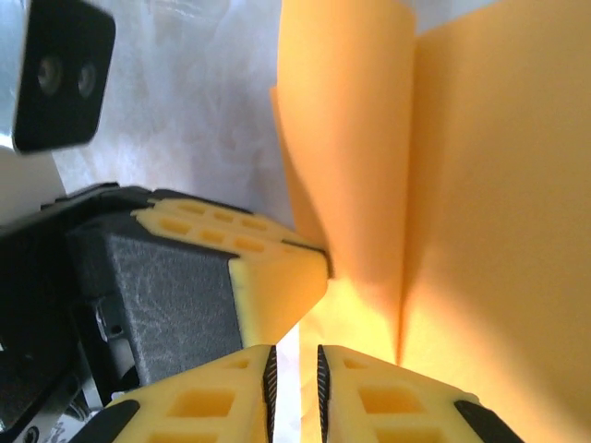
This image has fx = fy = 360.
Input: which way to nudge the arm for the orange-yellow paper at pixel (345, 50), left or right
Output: Right.
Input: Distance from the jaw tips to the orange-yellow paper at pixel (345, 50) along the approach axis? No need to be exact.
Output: 4 centimeters.
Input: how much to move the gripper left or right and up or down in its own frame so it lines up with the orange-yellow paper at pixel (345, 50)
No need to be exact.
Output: Right by 1 centimeter, up by 7 centimeters.
